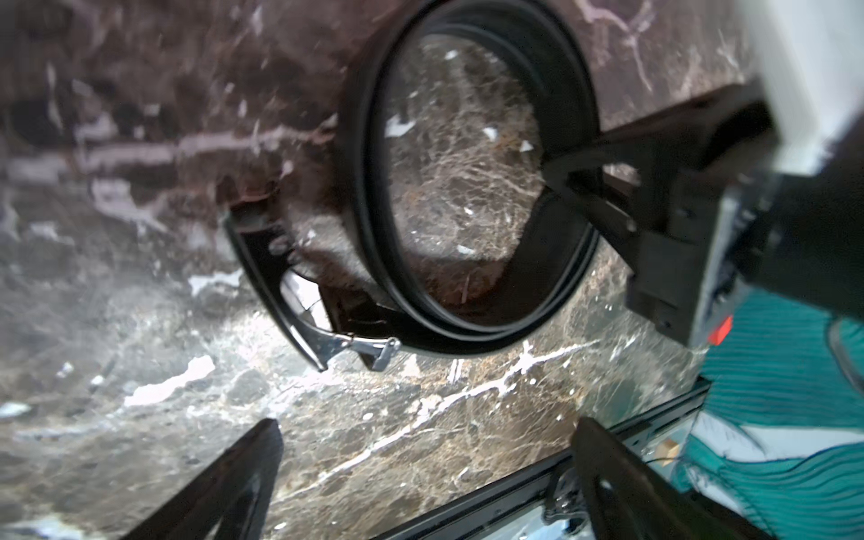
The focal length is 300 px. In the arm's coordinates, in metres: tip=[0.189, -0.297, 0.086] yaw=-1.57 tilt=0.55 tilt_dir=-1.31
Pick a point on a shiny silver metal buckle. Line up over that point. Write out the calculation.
Shiny silver metal buckle: pixel (345, 345)
Spot straight below the gripper: (380, 367)
Offset right in the image ≈ -0.014 m
Offset up in the image ≈ 0.015 m
Image right, in the arm's axes = (cos(yaw), sin(yaw)) = (cos(-1.57), sin(-1.57)) = (0.001, -1.000)
Image up, in the arm's axes = (-sin(yaw), cos(yaw)) = (1.000, 0.001)
Move = offset right × image right + offset up × image up = -0.014 × (0.001, -1.000) + 0.015 × (1.000, 0.001) = (0.015, 0.014) m
Goal = tip + move = (0.189, -0.297) + (0.015, 0.014) = (0.204, -0.283) m
Distance to move = √(0.015² + 0.014²) = 0.021 m
Lined up already (within 0.02 m)? 0.021 ≥ 0.02, so no
